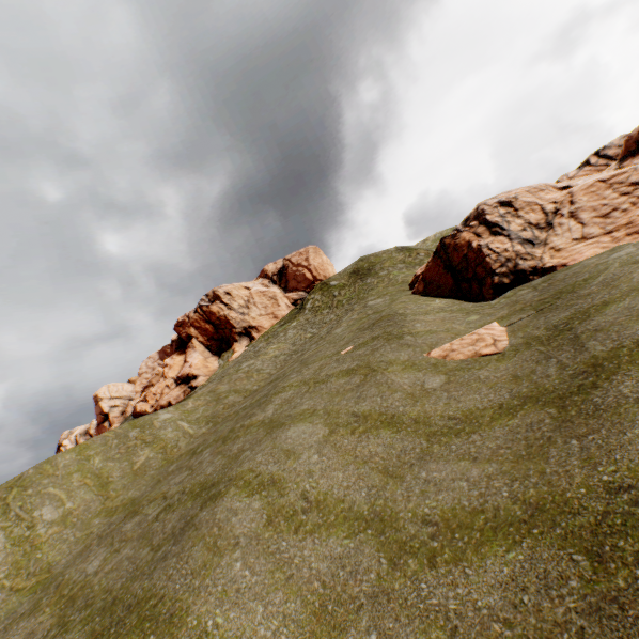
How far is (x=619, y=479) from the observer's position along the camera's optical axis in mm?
4704

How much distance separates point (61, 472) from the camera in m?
18.1

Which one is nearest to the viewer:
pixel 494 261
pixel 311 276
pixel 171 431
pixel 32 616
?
pixel 32 616

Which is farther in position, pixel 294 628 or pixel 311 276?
pixel 311 276

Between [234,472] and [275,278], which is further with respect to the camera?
[275,278]

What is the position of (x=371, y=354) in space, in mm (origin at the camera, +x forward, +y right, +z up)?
(15713, 2387, -1590)

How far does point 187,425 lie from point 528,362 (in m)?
20.0

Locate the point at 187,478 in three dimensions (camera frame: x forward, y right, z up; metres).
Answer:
(13.46, -5.11, -6.14)

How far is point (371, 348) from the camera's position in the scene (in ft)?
54.1

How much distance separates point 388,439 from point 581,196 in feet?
58.2

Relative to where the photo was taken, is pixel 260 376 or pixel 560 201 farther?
pixel 260 376

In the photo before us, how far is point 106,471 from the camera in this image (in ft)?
59.7

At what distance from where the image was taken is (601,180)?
17.5m

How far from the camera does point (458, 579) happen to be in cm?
505

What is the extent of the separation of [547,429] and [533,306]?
305 inches

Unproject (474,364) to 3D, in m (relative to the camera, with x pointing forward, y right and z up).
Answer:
(11.27, 5.14, -1.50)

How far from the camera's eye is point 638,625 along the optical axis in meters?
3.35

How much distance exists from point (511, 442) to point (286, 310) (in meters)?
43.4

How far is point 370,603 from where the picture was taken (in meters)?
5.41

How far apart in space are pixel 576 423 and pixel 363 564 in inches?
180

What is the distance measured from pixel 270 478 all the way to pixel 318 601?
3.91 meters

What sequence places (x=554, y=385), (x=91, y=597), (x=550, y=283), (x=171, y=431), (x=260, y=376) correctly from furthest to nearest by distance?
(x=260, y=376) > (x=171, y=431) > (x=550, y=283) > (x=91, y=597) > (x=554, y=385)

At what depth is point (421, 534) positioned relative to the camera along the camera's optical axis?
614cm
